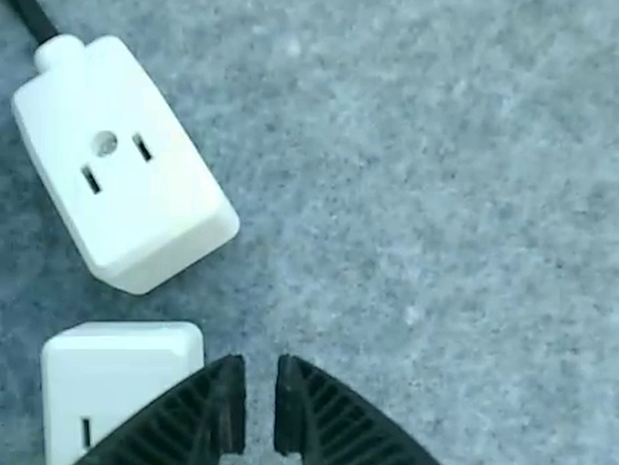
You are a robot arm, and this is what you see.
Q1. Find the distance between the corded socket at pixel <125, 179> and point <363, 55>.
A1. roughly 6.7 cm

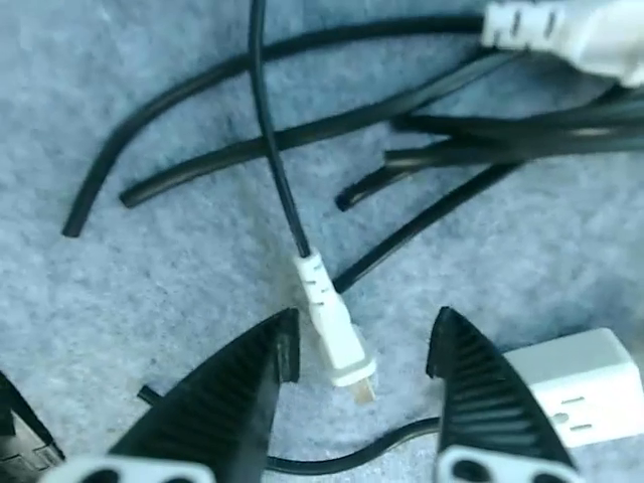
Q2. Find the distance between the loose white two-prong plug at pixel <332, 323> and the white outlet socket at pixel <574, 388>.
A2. roughly 7.8 cm

